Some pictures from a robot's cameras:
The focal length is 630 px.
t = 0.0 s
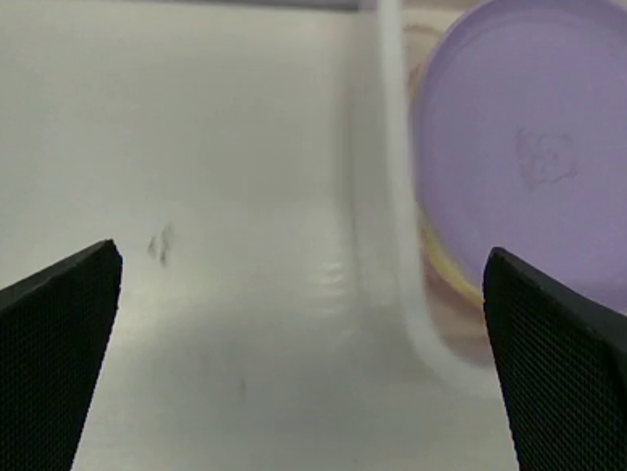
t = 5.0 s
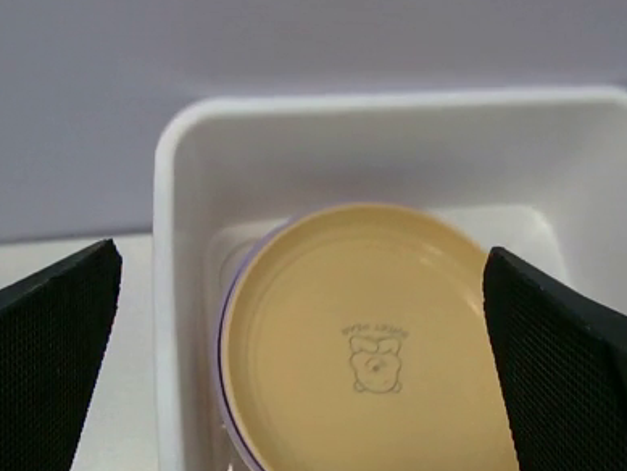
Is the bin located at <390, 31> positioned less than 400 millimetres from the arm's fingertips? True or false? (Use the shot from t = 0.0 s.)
True
